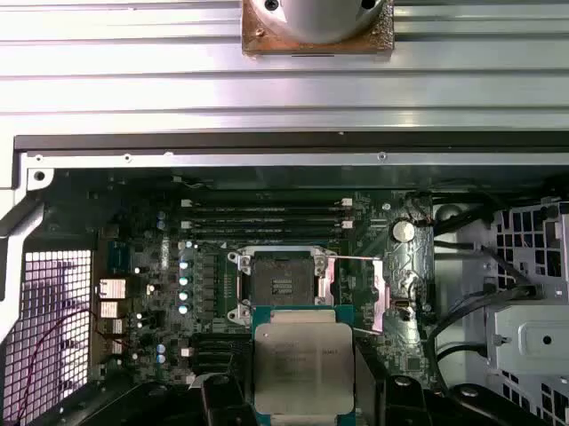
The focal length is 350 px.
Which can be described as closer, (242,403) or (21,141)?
(242,403)

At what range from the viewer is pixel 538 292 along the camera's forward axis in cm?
27.6

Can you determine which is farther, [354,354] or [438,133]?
[438,133]

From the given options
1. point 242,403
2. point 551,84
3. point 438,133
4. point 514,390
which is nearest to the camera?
point 242,403

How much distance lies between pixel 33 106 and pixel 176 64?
0.156m

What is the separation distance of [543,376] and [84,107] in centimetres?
48.5

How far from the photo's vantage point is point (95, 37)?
371 millimetres

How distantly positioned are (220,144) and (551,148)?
178 mm

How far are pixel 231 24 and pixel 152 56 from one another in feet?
0.296

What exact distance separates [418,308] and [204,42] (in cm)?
34.4

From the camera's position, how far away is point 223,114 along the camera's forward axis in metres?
0.364

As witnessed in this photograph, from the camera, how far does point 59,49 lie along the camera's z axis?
370mm

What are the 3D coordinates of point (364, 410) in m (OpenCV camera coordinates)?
(0.030, 0.071, 0.128)

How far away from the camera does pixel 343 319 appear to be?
158 mm

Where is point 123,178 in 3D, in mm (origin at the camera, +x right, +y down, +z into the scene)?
(-126, -30, 278)

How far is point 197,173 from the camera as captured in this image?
0.948 ft

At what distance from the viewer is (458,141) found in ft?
0.612

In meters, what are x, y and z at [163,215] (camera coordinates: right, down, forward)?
(-0.113, -0.001, 0.333)

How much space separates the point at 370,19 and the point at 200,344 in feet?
1.170

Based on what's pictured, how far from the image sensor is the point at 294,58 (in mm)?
368

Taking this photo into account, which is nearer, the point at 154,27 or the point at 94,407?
the point at 94,407

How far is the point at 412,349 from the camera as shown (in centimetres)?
32.6

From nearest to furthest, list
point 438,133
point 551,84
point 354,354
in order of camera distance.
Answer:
1. point 354,354
2. point 438,133
3. point 551,84
